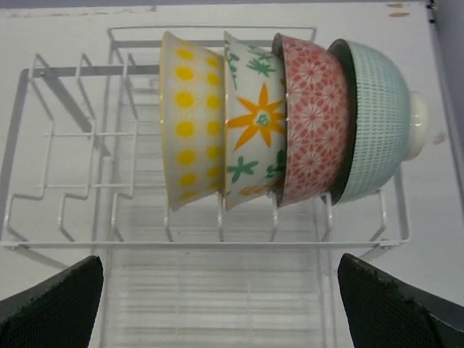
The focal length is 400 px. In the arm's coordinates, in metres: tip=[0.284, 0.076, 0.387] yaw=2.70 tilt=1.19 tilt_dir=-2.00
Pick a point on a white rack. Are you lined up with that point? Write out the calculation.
White rack: at (230, 305)
Where the gripper would land if it went straight down: (229, 312)
Gap right in the picture ≈ 0.002 m
Gap up in the picture ≈ 0.010 m
Picture right, in the arm's axes = (cos(yaw), sin(yaw)) = (cos(2.70), sin(2.70)) = (-0.904, 0.427)
Picture up, in the arm's axes = (-sin(yaw), cos(yaw)) = (-0.427, -0.904)
Move = gap right · picture right + gap up · picture up = 0.002 · (-0.904, 0.427) + 0.010 · (-0.427, -0.904) = (-0.006, -0.008) m
Goal = tip + move = (0.284, 0.076) + (-0.006, -0.008) = (0.278, 0.068) m
Length of the move = √((-0.006)² + (-0.008)²) = 0.010 m
Lined up (within 0.02 m)? 0.010 < 0.02, so yes
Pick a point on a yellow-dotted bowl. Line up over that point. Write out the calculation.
Yellow-dotted bowl: at (192, 86)
Where the gripper would land if it went straight down: (229, 312)
Gap right in the picture ≈ -0.017 m
Gap up in the picture ≈ 0.105 m
Picture right, in the arm's axes = (cos(yaw), sin(yaw)) = (cos(2.70), sin(2.70)) = (-0.904, 0.427)
Picture up, in the arm's axes = (-sin(yaw), cos(yaw)) = (-0.427, -0.904)
Move = gap right · picture right + gap up · picture up = -0.017 · (-0.904, 0.427) + 0.105 · (-0.427, -0.904) = (-0.029, -0.102) m
Goal = tip + move = (0.284, 0.076) + (-0.029, -0.102) = (0.255, -0.026) m
Length of the move = √((-0.029)² + (-0.102)²) = 0.106 m
Lined up before the move (within 0.02 m)? 0.106 ≥ 0.02, so no
